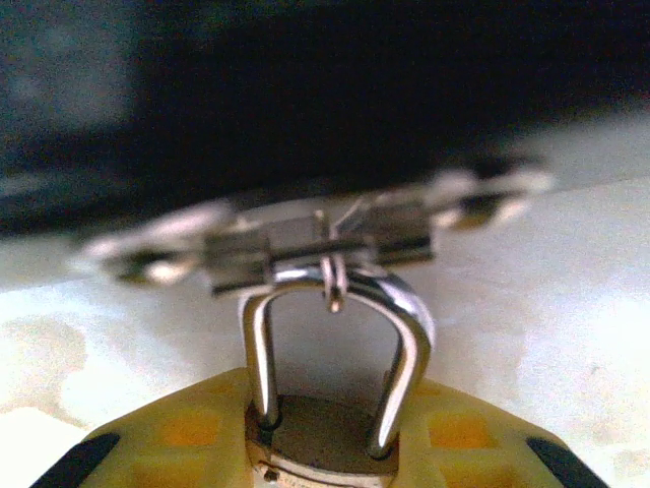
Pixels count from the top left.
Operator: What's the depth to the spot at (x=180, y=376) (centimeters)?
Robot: 9.8 centimeters
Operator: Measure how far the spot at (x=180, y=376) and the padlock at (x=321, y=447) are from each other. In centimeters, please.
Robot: 4.0 centimeters
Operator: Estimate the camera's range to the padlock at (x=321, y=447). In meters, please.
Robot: 0.082 meters
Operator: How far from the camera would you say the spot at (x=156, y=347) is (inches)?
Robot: 3.9 inches
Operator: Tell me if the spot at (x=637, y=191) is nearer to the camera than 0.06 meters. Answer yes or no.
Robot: no
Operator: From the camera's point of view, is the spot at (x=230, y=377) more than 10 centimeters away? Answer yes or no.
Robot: no
